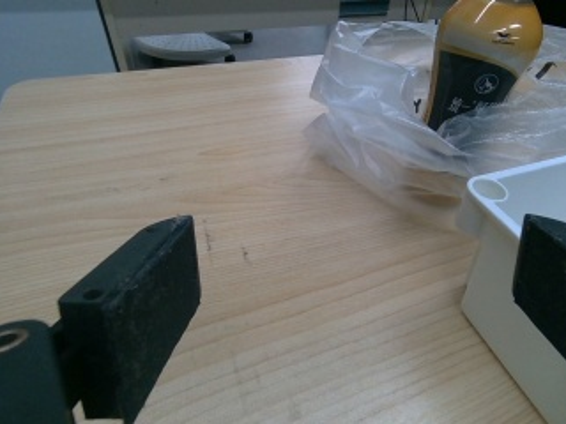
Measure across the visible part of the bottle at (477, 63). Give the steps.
Real size ≈ 5.0 cm
Endpoints: (434, 58), (522, 70)
Size in the image = sqrt((522 - 434)^2 + (70 - 58)^2) = 89 px
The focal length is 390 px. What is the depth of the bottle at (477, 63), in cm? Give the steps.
Depth = focal length * real size / size in the image = 390 * 5.0 / 89 = 21.9 cm
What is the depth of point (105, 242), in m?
0.244
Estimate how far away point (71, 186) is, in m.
0.281
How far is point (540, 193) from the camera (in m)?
0.204
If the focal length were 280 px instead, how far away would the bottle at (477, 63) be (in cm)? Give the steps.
Depth = focal length * real size / size in the image = 280 * 5.0 / 89 = 15.7 cm
